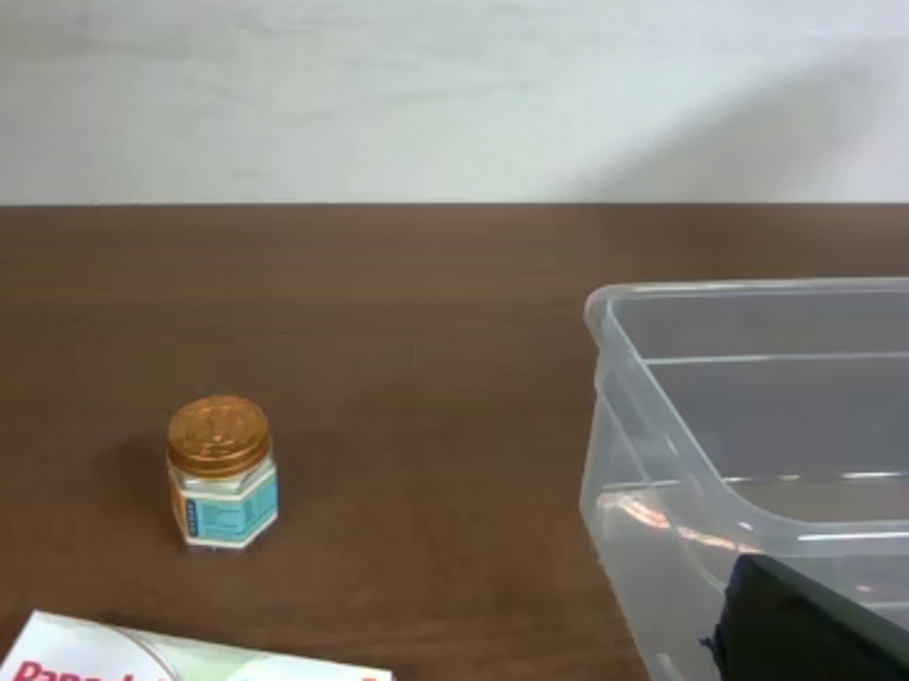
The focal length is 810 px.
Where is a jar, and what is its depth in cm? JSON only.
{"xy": [219, 432], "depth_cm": 30.8}
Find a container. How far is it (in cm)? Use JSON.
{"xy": [858, 427], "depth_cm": 35.1}
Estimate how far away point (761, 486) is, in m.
0.357
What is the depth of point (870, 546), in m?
0.215
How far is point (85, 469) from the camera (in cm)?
36.4
